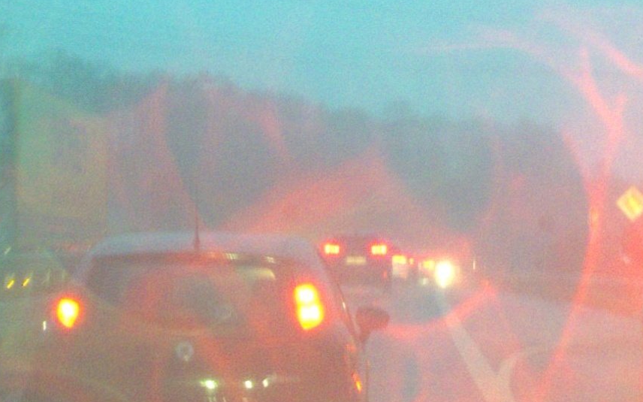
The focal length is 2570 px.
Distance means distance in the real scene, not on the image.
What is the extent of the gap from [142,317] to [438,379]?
1.31 meters

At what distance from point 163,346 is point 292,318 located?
0.57 metres

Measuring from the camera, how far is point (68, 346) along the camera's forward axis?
11.1 meters

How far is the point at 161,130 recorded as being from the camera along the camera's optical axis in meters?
11.1

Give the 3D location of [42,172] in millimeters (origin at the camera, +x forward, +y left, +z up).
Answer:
(11047, 1196, 120)

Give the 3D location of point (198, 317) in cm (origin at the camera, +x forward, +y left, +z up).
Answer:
(1118, 53, -50)

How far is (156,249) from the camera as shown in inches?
438

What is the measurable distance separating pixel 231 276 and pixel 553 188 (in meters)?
48.7

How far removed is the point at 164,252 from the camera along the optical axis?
36.8 feet

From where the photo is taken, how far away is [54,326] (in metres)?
11.5

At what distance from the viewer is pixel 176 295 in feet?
36.5

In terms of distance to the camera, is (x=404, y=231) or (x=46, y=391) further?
(x=404, y=231)

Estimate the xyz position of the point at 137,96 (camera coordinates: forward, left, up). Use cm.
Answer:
(1106, 79, 44)

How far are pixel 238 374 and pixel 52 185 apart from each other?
1.15m

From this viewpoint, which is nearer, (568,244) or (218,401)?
(218,401)

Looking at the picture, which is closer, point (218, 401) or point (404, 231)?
point (218, 401)

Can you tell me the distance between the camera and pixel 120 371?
11.1 meters

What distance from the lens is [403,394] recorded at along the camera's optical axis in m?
11.1

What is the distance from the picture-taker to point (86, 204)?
441 inches

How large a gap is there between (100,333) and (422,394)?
141 centimetres

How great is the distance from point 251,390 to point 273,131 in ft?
3.66
